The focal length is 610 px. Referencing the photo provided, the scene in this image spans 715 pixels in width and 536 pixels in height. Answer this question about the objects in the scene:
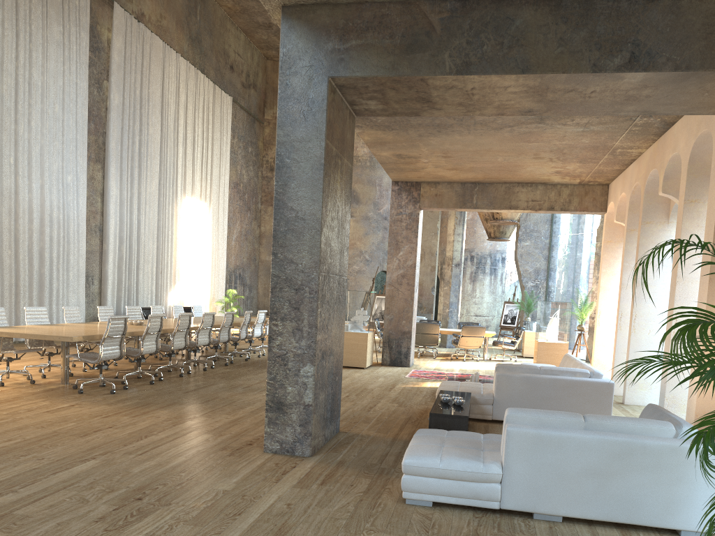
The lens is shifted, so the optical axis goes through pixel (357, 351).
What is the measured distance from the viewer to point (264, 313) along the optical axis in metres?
13.6

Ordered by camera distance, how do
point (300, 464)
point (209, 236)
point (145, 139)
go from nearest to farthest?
point (300, 464) < point (145, 139) < point (209, 236)

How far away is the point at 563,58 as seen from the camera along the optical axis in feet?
15.7

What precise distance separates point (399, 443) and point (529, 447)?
7.08ft

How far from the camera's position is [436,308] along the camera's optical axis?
1054 inches

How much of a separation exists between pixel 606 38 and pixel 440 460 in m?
3.46

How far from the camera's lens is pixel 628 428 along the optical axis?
4.10m

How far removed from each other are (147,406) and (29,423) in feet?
4.62

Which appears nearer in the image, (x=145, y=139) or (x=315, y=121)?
(x=315, y=121)

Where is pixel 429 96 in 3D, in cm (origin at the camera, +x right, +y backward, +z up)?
(64, -551, 228)

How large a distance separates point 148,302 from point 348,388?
35.9 ft

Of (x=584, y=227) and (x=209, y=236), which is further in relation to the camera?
(x=584, y=227)

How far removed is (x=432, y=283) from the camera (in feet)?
64.3

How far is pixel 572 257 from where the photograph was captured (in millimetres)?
44447

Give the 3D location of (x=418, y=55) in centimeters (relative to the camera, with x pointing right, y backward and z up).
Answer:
(50, -499, 241)

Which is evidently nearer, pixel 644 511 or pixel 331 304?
pixel 644 511

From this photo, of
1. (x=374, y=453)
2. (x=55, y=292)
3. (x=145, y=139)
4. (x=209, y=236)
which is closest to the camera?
(x=374, y=453)

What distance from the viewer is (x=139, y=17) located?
1728 cm

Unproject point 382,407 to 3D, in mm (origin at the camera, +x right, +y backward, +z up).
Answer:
(335, -8060, -749)

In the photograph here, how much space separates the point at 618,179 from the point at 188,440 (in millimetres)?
9089

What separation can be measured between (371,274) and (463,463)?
2297 centimetres

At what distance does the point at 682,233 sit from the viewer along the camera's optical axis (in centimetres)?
730

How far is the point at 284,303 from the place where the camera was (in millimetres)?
5380
